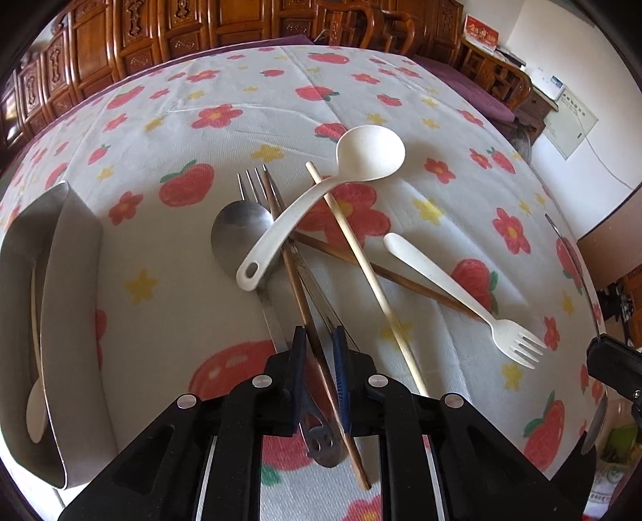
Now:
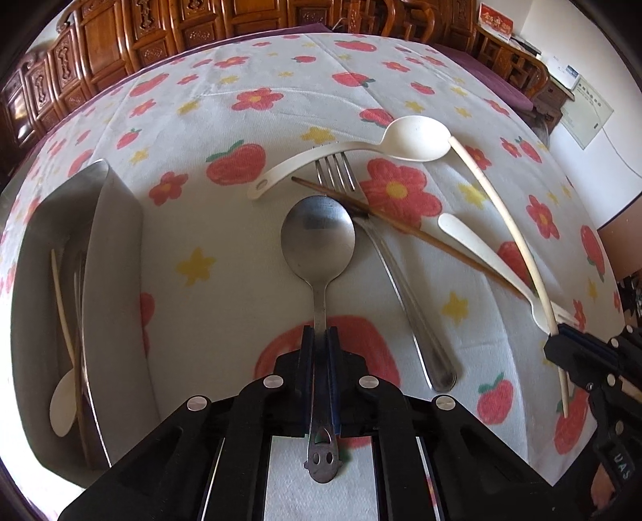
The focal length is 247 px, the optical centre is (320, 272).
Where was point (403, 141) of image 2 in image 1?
[354, 156]
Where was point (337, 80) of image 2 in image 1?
[300, 94]
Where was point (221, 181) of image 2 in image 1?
[170, 203]
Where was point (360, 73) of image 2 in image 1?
[325, 86]
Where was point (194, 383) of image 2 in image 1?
[139, 395]
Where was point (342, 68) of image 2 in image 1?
[307, 82]
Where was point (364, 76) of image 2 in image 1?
[329, 90]
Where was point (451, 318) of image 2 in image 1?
[391, 344]
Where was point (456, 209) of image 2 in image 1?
[406, 227]
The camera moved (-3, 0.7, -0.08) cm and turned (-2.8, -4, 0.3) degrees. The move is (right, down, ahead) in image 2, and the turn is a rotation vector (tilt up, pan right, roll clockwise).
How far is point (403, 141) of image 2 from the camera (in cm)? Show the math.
In image 1: (354, 156)
Lens distortion: too large to triangulate
Depth ≈ 18.1 cm
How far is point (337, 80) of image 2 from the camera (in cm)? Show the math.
In image 1: (300, 94)
Lens distortion: too large to triangulate
Depth ≈ 23.4 cm
